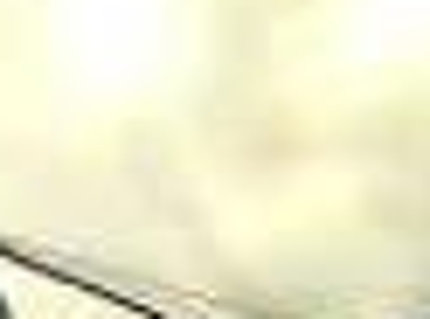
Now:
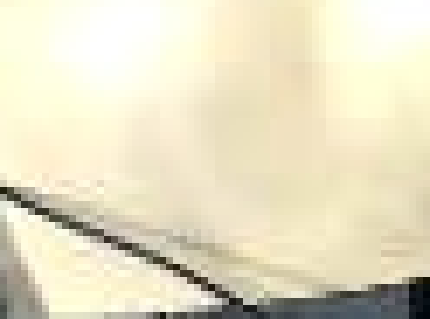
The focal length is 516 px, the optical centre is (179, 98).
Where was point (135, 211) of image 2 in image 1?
[113, 253]
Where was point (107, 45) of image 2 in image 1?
[77, 109]
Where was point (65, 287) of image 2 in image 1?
out of view
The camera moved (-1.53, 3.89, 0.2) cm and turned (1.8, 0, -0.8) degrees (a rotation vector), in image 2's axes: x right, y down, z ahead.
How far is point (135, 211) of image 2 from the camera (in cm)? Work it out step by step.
In image 1: (113, 253)
Lens distortion: too large to triangulate
Depth by eye ≈ 28.5 cm
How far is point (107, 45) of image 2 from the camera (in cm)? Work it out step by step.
In image 1: (77, 109)
Lens distortion: small
Without the rotation = (77, 109) rotated by (-1.8, 0, 0.8) degrees = (77, 124)
Disparity in y = 124 - 45 = 79 px
Pixels from centre = 124 - 98 = 26 px
Depth = (focal length · move down - pixels from centre · move ahead) / disparity = (516 · 3.89 - 26 · 0.2) / 79 = (2007.24 - 5.2) / 79 = 2002.04 / 79 = 25.3 cm
